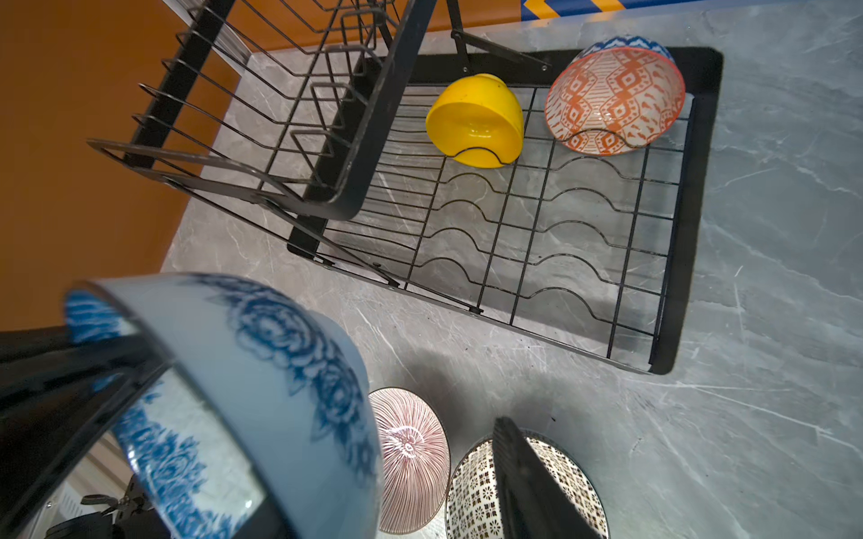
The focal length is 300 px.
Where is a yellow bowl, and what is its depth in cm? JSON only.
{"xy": [460, 131], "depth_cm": 37.7}
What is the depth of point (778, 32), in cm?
32.5
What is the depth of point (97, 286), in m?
0.08
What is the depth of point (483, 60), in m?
0.38
